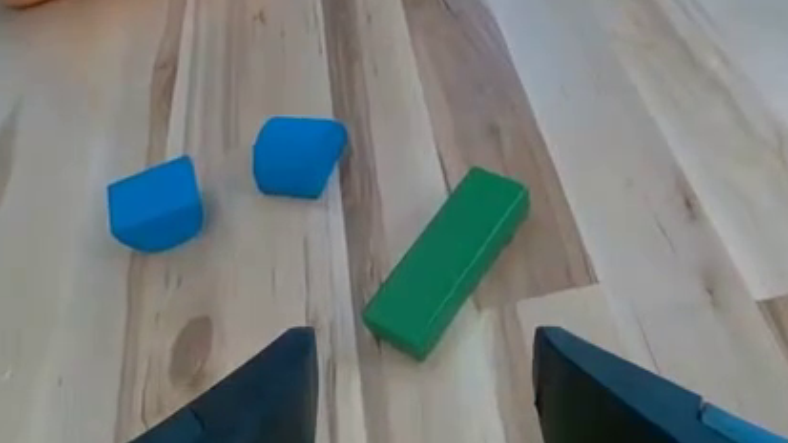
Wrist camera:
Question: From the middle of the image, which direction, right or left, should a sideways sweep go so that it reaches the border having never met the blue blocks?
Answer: Right

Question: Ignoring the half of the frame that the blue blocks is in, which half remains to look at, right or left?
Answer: Right

